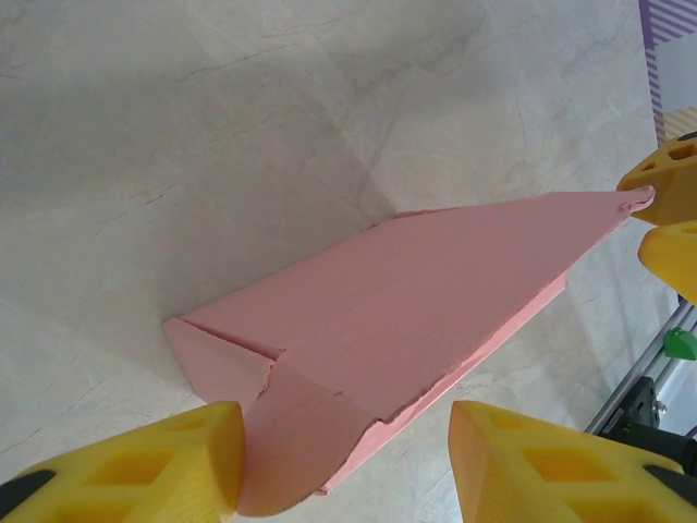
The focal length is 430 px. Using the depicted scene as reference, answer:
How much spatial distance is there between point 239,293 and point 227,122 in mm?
83

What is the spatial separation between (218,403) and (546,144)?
0.381 m

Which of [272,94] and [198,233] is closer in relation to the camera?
[198,233]

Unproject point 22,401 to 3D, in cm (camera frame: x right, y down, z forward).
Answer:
(-12.2, 5.3, 16.1)

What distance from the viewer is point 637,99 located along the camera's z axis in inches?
19.56

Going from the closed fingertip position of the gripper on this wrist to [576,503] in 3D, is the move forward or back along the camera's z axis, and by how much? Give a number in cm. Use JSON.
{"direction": "back", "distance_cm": 3.6}

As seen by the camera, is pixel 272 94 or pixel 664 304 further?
pixel 664 304

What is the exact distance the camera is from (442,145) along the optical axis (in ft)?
0.977

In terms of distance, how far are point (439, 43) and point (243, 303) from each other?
233 millimetres

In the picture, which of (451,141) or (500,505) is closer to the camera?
(500,505)

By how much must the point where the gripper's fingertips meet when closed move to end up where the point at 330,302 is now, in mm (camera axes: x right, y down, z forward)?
(-5, -22, 48)

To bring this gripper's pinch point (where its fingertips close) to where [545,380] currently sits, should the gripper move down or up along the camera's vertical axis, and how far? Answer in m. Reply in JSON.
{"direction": "down", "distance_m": 0.070}

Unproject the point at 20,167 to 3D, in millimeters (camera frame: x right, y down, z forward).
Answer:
(-122, -36, 160)

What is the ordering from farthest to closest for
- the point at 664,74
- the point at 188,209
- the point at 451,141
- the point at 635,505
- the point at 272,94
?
the point at 664,74
the point at 451,141
the point at 272,94
the point at 188,209
the point at 635,505

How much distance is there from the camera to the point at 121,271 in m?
0.180

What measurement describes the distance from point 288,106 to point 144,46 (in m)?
0.072

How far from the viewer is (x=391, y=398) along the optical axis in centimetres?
8.0

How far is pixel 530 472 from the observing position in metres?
0.062

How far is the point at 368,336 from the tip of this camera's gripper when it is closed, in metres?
0.022

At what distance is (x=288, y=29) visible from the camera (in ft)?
0.742

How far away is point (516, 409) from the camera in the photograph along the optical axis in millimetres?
355

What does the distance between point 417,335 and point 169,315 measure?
5.25 inches

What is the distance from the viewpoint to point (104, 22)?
176 mm

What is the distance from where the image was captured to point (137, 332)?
0.605ft

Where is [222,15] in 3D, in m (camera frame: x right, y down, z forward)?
(-0.058, -0.120, 0.205)

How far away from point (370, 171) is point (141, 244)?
0.451ft

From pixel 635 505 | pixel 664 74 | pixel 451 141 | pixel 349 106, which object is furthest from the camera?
pixel 664 74
